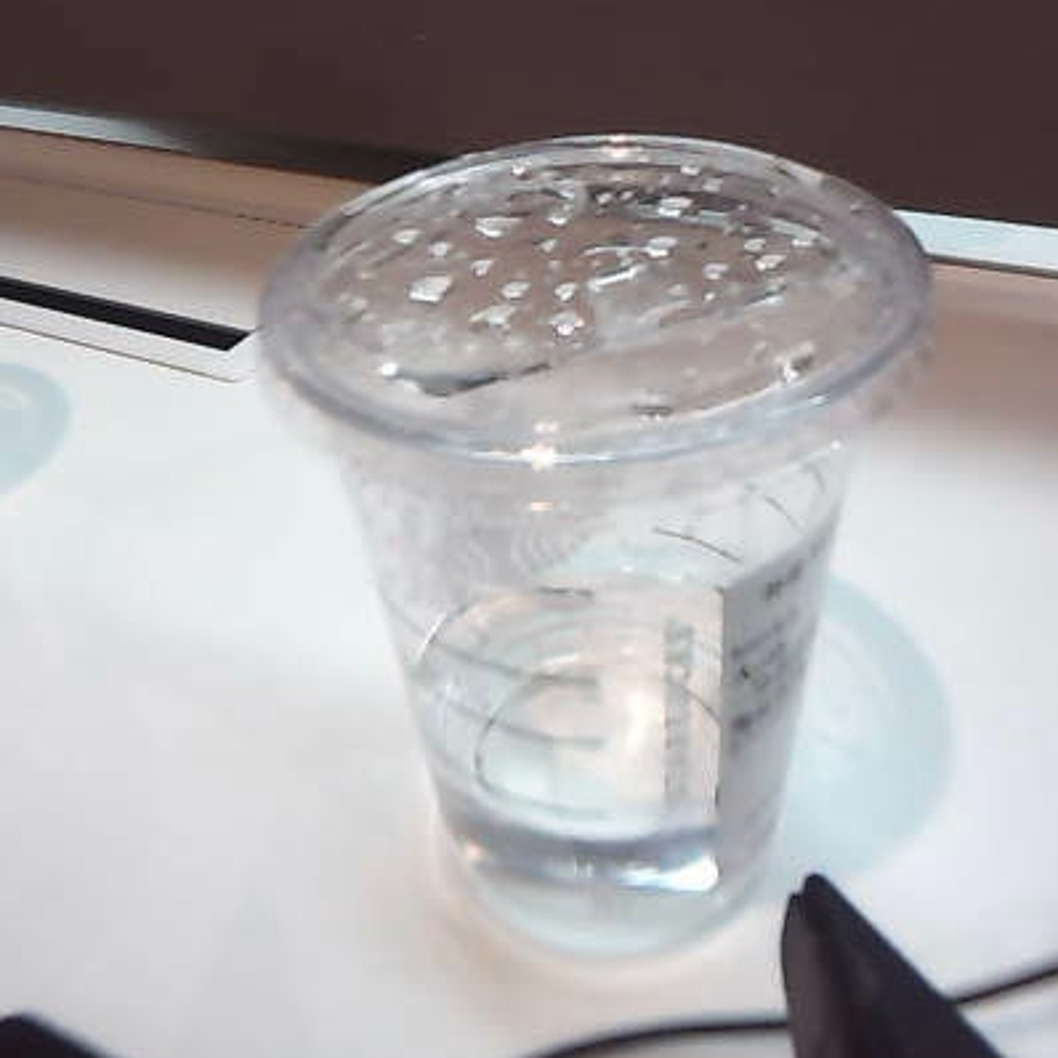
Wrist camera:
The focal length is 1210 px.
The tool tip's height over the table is 11.9 cm.
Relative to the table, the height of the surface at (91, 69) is 4.2 cm.
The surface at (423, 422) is 11.7 cm above the table.
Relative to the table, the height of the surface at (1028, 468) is 0.0 cm.
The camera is 20.3 cm above the table.
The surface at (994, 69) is 7.2 cm above the table.
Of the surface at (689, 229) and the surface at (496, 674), the surface at (496, 674) is lower.
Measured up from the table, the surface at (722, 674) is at 7.0 cm.
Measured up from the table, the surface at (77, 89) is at 3.1 cm.
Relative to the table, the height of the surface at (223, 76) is 4.6 cm.
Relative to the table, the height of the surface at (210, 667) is 0.0 cm.
